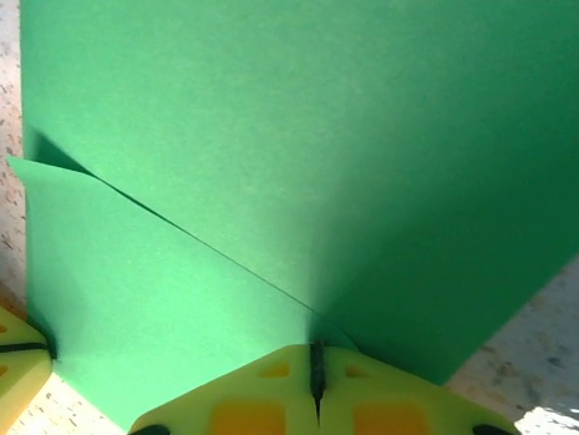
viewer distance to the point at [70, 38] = 4 inches.
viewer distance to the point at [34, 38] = 4 inches.
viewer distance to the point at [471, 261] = 3 inches.
